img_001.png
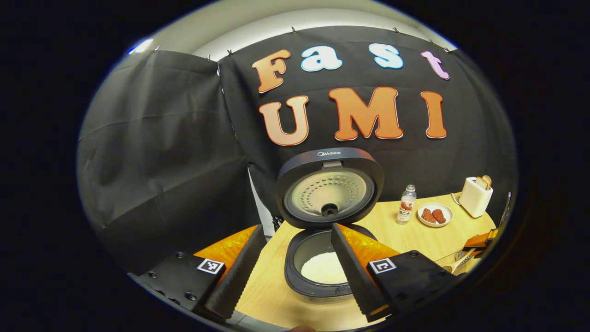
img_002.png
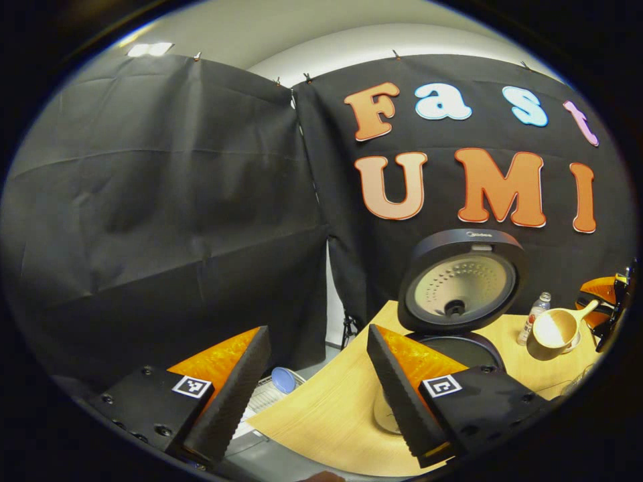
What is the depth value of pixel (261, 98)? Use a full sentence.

From the lens, pixel (261, 98) is about 83.1cm away.

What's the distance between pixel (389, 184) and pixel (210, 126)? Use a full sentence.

Taking depth into account, pixel (389, 184) and pixel (210, 126) are 76.8cm apart.

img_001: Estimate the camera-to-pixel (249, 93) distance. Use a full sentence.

From where the picture was taken, pixel (249, 93) is about 88.8cm away.

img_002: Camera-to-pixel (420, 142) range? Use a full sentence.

From the lens, pixel (420, 142) is about 71.3cm away.

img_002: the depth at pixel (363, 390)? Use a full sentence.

Seen from the camera, pixel (363, 390) lies at a depth of 39.5cm.

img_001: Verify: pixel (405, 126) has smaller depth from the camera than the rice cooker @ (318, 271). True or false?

False.

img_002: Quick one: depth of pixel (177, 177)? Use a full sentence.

Along the camera's viewing axis, pixel (177, 177) is 50.0cm out.

